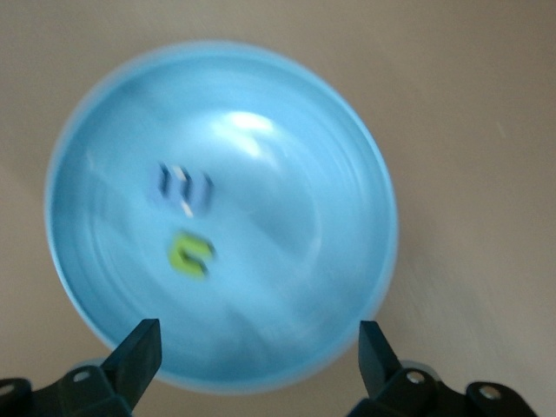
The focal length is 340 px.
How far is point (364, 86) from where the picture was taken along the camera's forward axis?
0.199 metres

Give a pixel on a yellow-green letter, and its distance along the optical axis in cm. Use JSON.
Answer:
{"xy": [178, 255], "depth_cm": 20.9}

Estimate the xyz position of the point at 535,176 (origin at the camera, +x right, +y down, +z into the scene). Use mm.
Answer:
(157, -22, 206)

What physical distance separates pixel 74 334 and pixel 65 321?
10 millimetres

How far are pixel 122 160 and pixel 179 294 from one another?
9.2 centimetres

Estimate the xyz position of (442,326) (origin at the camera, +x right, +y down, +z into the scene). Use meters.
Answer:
(0.109, 0.077, 0.224)

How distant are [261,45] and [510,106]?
152 mm

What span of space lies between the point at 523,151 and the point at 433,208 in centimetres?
6.3

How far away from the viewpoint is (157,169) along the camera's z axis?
204mm

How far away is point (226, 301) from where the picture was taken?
21.9cm

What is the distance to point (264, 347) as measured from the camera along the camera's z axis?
216 mm

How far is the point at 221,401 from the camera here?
0.239 meters

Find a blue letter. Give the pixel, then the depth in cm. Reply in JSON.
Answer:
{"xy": [181, 187], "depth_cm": 20.5}

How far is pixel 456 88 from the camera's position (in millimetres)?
198

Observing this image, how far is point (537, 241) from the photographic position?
0.213 meters

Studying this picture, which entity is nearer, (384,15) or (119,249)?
(384,15)

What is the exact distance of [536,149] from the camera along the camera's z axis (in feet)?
0.666

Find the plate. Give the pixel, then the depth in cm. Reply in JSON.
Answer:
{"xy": [287, 260], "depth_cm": 21.4}
